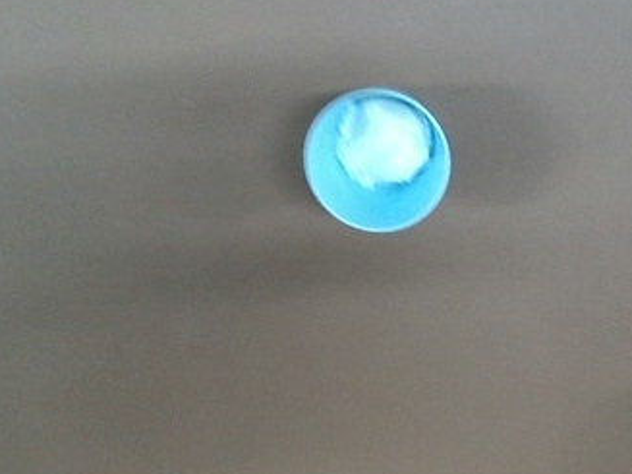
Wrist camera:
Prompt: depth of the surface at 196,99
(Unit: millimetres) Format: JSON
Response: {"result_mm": 491}

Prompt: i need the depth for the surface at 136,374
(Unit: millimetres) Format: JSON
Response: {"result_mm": 563}

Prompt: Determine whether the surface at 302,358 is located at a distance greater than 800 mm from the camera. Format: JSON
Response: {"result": false}

